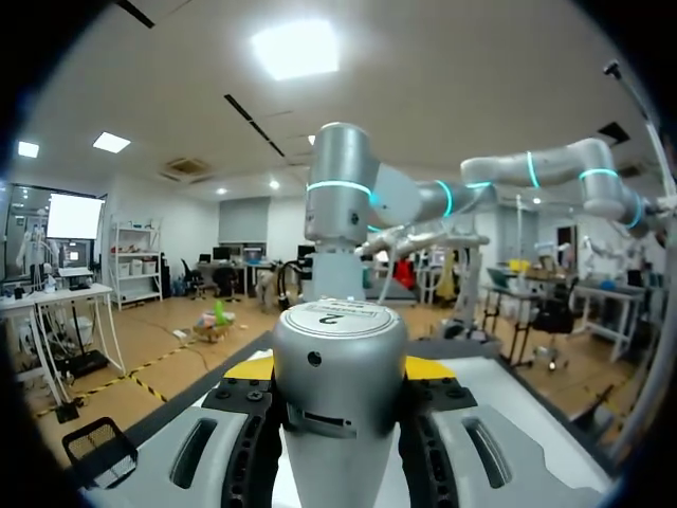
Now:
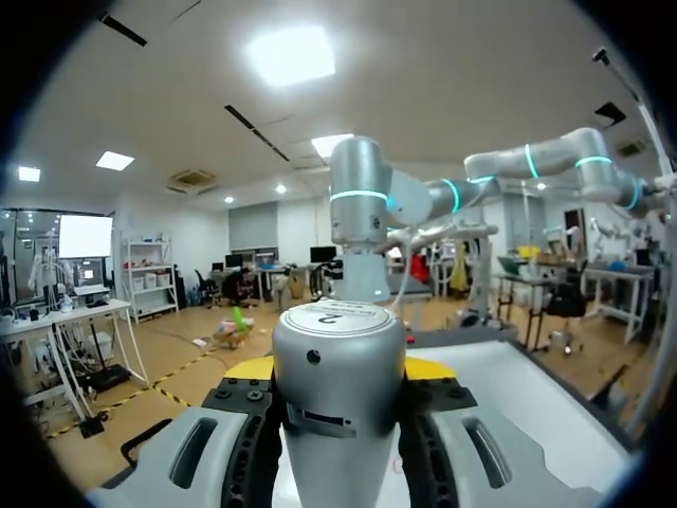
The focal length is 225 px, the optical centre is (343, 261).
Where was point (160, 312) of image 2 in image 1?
[143, 300]
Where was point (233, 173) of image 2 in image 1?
[227, 164]
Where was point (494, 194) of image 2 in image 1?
[490, 201]
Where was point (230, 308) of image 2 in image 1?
[213, 301]
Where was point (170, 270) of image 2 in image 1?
[157, 258]
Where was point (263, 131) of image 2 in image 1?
[261, 124]
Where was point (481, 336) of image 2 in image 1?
[465, 347]
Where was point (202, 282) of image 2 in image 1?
[188, 272]
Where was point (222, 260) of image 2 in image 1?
[210, 252]
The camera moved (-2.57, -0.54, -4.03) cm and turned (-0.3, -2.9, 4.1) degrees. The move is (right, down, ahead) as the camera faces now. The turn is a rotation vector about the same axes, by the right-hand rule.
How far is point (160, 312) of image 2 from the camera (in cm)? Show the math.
In image 1: (143, 300)
Lens distortion: too large to triangulate
Depth by eye ≈ 348.2 cm
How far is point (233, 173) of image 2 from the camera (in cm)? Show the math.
In image 1: (227, 164)
Lens distortion: too large to triangulate
Depth by eye ≈ 350.7 cm
